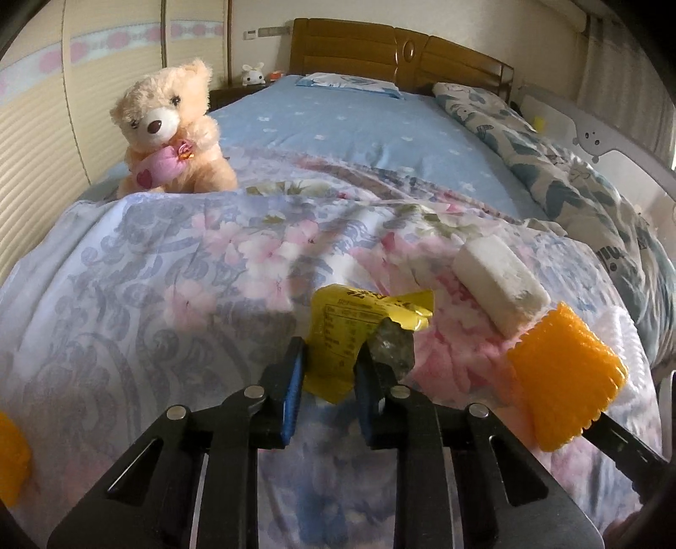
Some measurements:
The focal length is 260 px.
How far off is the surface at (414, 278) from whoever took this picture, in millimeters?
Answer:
about 188 mm
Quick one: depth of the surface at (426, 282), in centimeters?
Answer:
about 18.7 cm
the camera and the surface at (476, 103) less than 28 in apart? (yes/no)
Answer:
no
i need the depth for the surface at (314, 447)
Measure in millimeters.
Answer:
about 109 mm
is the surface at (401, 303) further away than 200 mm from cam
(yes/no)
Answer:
no
